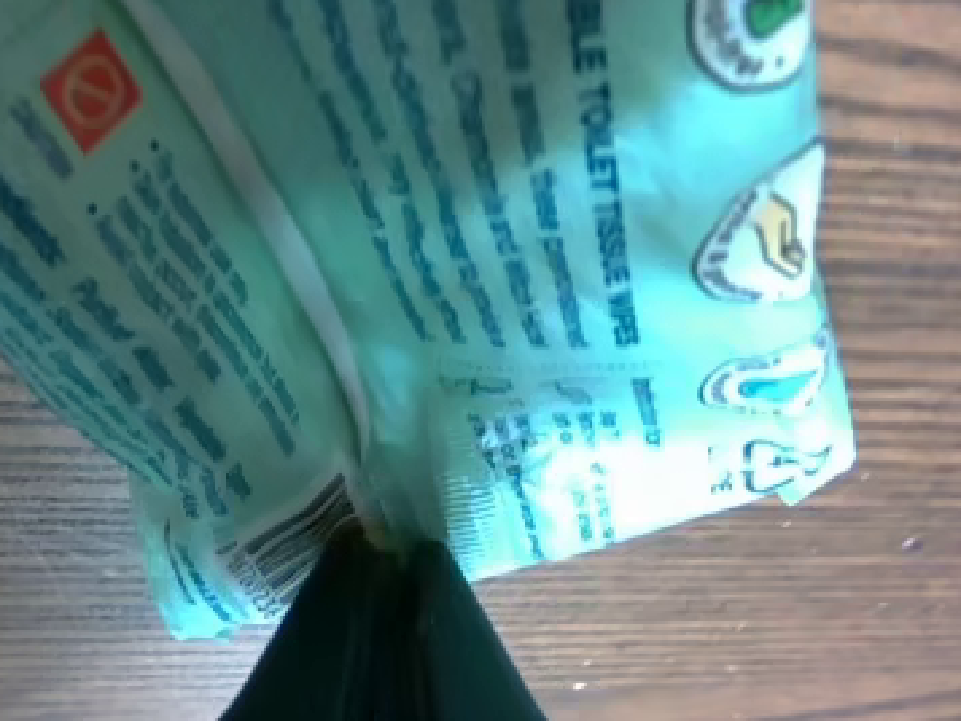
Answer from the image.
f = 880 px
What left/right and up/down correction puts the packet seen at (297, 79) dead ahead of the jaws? 0.6 cm left and 5.5 cm up
